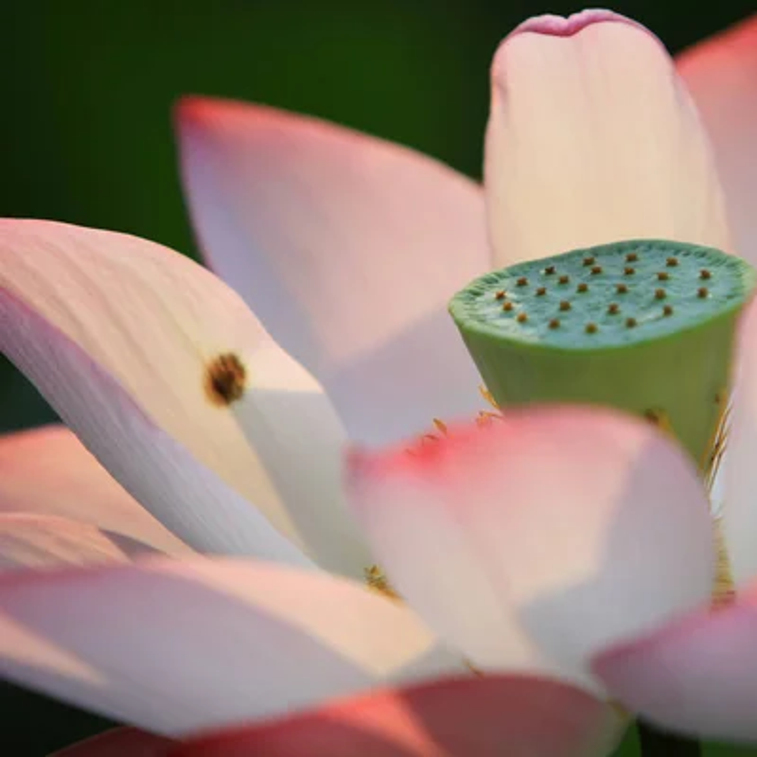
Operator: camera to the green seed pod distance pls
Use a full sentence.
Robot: The green seed pod lies at roughly 330 millimeters from the camera.
